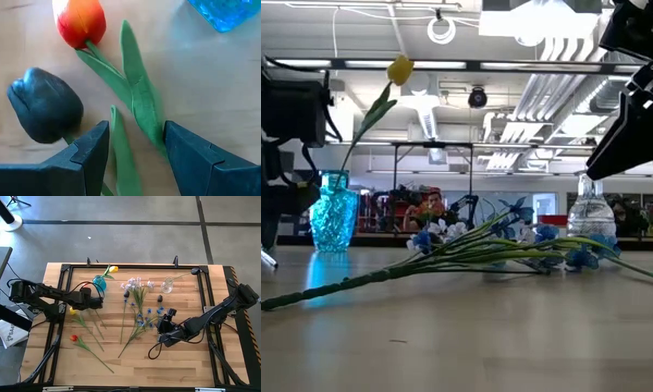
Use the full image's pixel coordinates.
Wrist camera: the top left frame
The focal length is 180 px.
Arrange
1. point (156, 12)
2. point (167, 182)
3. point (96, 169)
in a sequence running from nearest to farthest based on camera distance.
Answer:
point (96, 169), point (167, 182), point (156, 12)

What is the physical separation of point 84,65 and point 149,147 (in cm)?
7.5

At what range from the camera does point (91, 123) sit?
0.122 metres

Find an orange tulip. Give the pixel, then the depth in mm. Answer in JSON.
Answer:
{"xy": [81, 22], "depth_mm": 109}

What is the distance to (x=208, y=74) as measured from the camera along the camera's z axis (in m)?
0.121

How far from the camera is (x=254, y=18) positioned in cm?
12.5

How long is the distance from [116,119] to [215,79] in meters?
0.071

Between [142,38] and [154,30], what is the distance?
0.011 m

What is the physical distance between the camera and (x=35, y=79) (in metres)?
0.104

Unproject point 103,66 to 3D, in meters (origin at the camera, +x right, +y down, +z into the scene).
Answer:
(-0.019, -0.022, 0.122)

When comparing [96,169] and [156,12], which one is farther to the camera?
[156,12]

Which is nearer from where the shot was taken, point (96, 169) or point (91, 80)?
point (96, 169)

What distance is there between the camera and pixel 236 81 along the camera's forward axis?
11.8 cm

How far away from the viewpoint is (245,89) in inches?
4.60

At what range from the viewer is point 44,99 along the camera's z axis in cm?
10.1

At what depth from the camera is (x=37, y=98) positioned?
10.1 centimetres

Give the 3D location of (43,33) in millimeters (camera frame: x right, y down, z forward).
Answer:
(-70, -52, 138)

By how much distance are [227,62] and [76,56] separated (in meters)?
0.107
